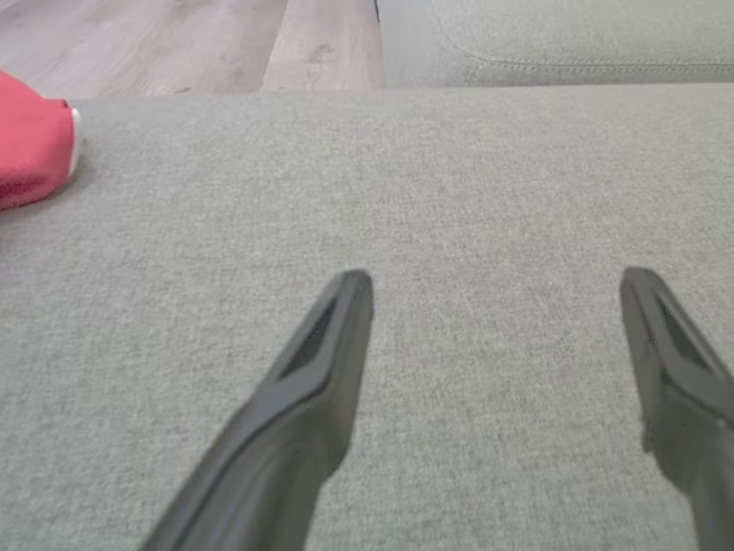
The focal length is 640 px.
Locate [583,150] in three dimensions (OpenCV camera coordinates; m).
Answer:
(0.105, -0.061, 0.295)

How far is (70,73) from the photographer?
1.441 metres

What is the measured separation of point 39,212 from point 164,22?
5.349ft

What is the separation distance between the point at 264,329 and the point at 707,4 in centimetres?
63.5

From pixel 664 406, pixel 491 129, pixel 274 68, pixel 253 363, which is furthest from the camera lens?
pixel 274 68

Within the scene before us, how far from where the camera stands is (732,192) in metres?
0.255

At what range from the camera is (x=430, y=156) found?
11.65 inches

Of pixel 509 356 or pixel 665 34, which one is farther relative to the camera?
pixel 665 34

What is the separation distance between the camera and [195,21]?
1733 millimetres

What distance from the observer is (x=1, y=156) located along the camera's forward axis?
27.8cm

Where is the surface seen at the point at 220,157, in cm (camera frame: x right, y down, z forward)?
(-6.6, -5.4, 30.9)

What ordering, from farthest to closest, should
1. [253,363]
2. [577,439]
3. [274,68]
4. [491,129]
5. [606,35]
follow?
[274,68] → [606,35] → [491,129] → [253,363] → [577,439]

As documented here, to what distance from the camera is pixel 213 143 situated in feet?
1.060

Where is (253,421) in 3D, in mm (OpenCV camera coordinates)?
(-13, 17, 79)

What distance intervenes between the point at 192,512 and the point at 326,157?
0.806 feet

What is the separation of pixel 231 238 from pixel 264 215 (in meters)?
0.019

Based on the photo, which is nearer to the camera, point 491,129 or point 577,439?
point 577,439

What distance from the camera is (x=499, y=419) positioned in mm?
176

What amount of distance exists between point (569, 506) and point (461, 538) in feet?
0.092

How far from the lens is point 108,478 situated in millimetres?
174

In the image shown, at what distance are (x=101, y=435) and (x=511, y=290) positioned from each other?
127mm

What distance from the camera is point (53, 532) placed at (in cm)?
16.5

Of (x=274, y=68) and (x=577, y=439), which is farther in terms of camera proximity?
(x=274, y=68)
